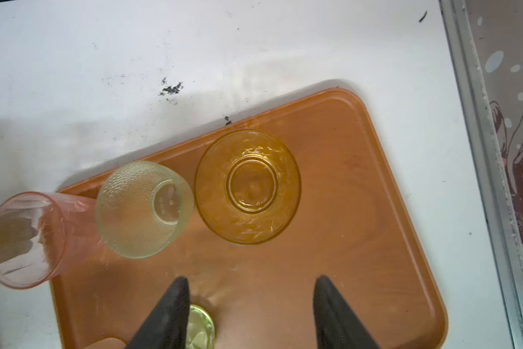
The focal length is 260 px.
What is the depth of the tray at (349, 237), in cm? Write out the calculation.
Physical span ≈ 38.2 cm
Edges: (62, 340), (406, 211)
Span in the image = √((406 − 62)² + (340 − 211)²) = 367 px
Depth = focal length × physical span ÷ span in the image = 260 × 38.2 ÷ 367 = 27.1 cm
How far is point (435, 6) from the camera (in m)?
0.311
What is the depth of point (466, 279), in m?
0.269
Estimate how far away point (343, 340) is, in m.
0.067
